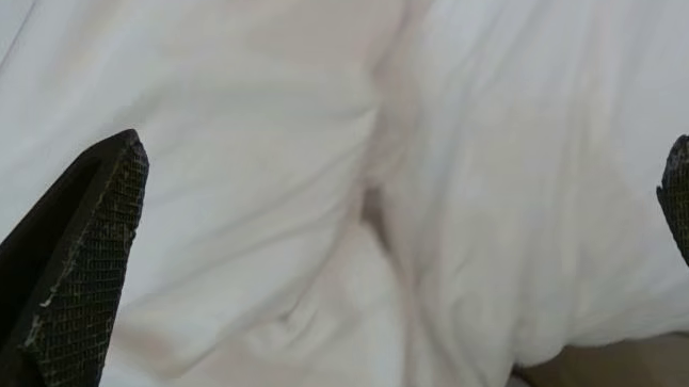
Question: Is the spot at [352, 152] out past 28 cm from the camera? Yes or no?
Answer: Yes

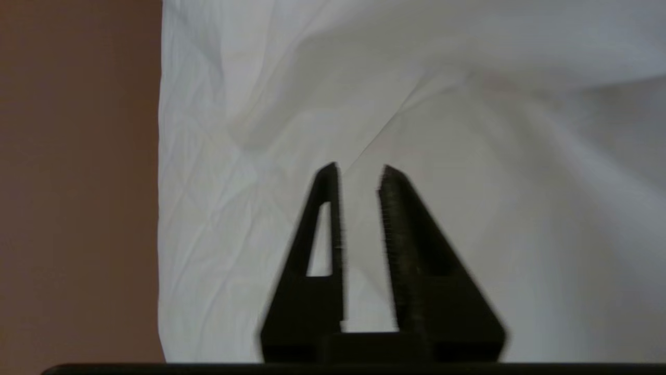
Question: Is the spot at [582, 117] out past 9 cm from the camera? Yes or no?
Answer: Yes

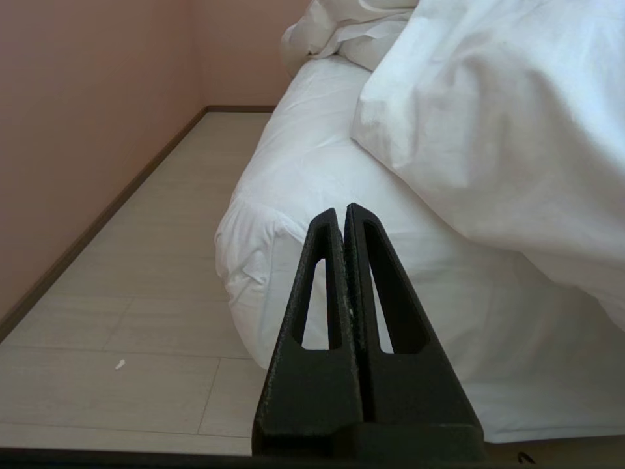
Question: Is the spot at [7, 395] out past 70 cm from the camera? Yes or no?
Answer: Yes

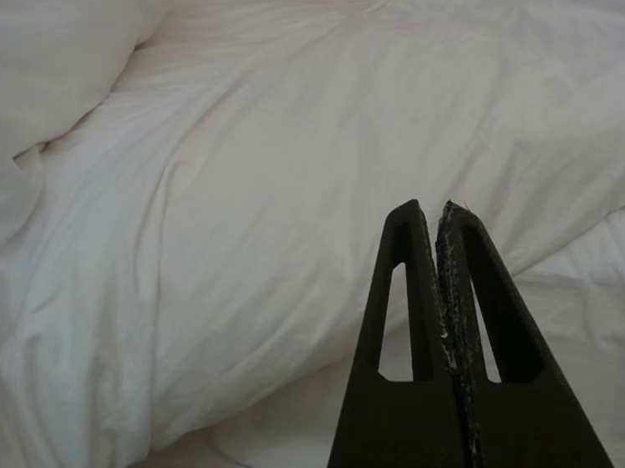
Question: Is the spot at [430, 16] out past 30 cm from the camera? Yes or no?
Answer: Yes

